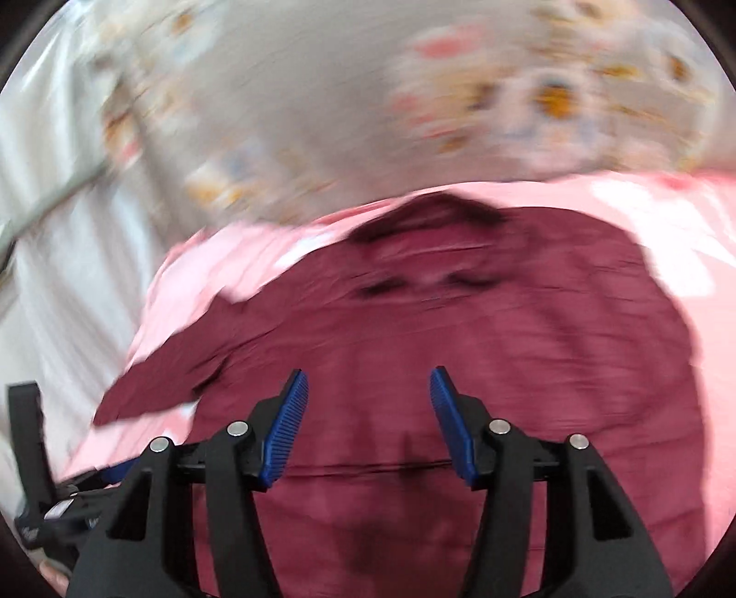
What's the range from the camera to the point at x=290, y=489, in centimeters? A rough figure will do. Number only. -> 17
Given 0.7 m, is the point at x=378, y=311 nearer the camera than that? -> yep
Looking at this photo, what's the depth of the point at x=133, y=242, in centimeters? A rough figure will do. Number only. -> 53
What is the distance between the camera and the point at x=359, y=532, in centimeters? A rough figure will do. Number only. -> 13
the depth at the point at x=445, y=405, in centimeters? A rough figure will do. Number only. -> 9
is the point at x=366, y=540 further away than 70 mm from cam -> yep
